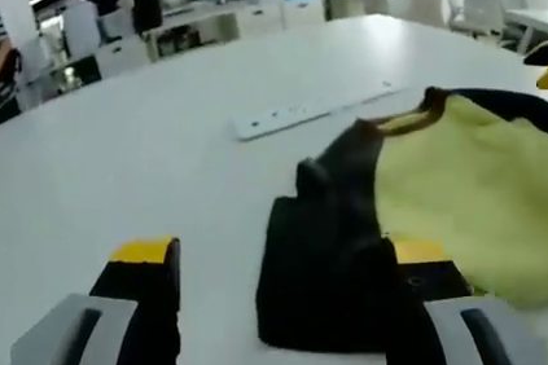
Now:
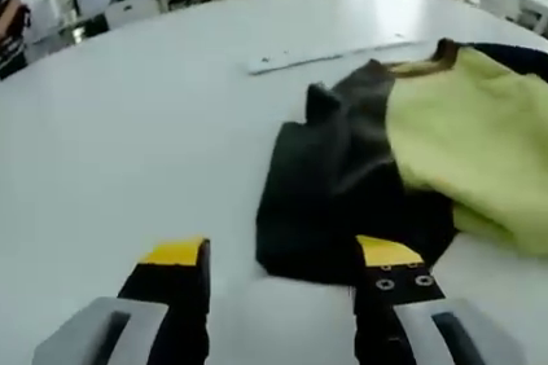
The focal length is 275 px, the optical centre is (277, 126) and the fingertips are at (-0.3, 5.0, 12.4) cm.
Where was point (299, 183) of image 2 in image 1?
[295, 263]
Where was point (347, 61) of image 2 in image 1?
[335, 120]
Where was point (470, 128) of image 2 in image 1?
[460, 186]
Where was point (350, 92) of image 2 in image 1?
[339, 160]
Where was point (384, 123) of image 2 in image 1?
[373, 191]
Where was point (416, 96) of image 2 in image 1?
[405, 155]
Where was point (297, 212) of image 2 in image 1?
[294, 291]
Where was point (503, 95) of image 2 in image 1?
[491, 145]
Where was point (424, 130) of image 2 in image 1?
[414, 193]
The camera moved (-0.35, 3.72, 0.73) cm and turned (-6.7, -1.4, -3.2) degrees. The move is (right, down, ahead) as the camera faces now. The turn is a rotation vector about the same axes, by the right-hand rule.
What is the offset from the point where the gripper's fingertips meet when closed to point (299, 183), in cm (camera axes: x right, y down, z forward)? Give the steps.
In image 1: (295, 263)
Lens distortion: too large to triangulate
Depth: about 16.2 cm
Right of the camera = (x - centre x) * depth / focal length = (299 - 277) * 16.2 / 275 = 1.3 cm
Down from the camera = (y - centre y) * depth / focal length = (183 - 126) * 16.2 / 275 = 3.4 cm
Offset = (right, down, depth) - fingertips = (1.3, 3.4, 16.2) - (-0.3, 5.0, 12.4) = (1.6, -1.6, 3.8) cm
Between the fingers? no
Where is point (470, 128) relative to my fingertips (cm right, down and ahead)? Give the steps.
In image 1: (460, 186)
Lens distortion: too large to triangulate
Depth: about 19.6 cm
Right of the camera: about 16.7 cm
Down from the camera: about 0.2 cm
Offset = (right, down, depth) - fingertips = (16.7, 0.2, 19.6) - (-0.3, 5.0, 12.4) = (17.0, -4.8, 7.2) cm
Between the fingers? no
